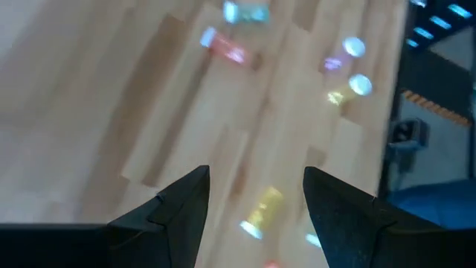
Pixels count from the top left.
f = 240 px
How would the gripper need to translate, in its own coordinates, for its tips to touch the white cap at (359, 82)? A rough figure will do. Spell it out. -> Sixteen centimetres right, one centimetre up, twenty-five centimetres forward.
